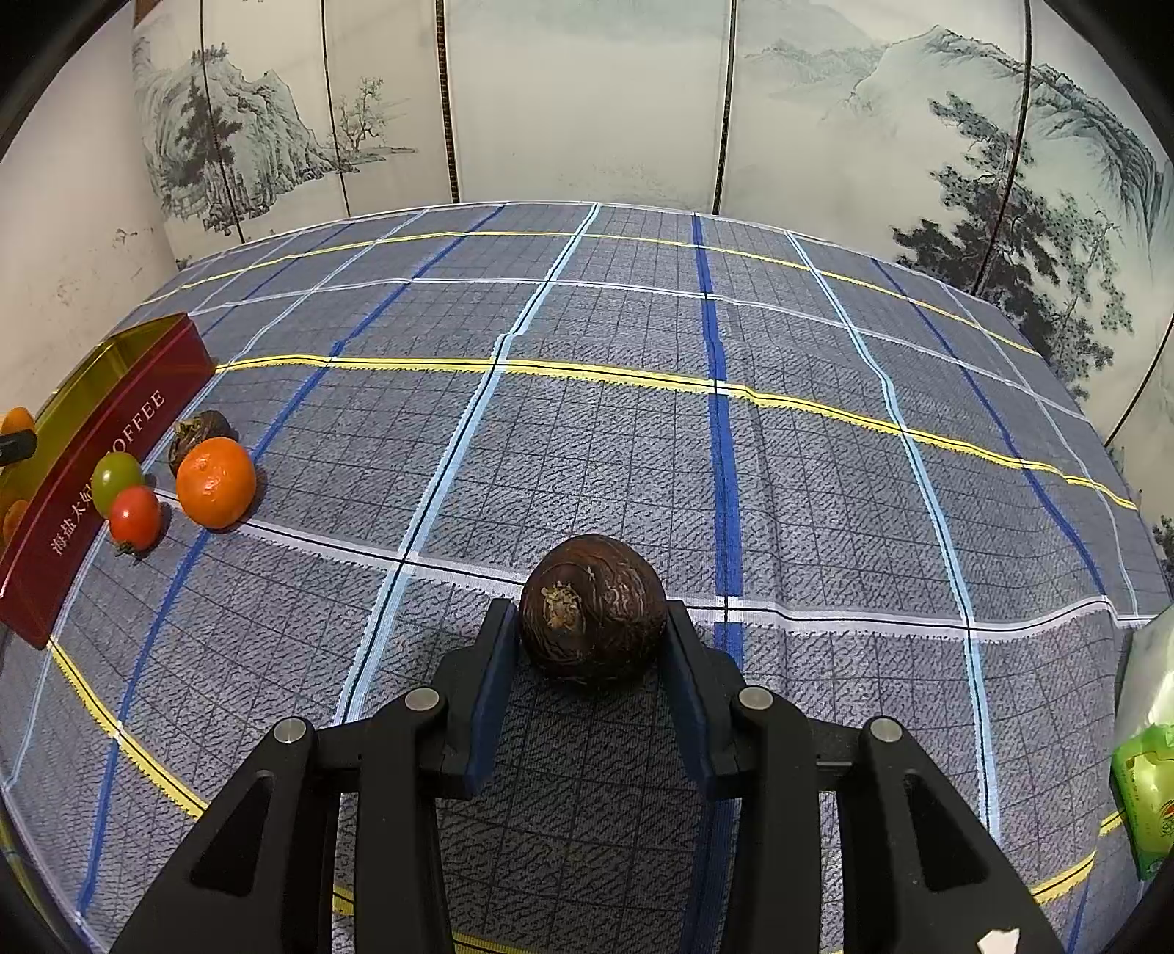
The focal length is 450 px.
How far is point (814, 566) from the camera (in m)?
0.14
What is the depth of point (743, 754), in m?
0.07
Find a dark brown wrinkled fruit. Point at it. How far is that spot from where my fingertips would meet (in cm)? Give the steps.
Where the fingertips would meet: at (586, 623), depth ≈ 12.9 cm
Dark brown wrinkled fruit: at (593, 601), depth ≈ 10.0 cm
Ahead = object depth − fingertip depth = 10.0 − 12.9 = -2.9 cm
Right of the fingertips ≈ 0.1 cm
Down from the fingertips ≈ -1.3 cm
Distance = √(ahead² + right² + down²) = √((-2.9)² + 0.1² + (-1.3)²) = 3.2 cm
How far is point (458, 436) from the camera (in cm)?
17.7
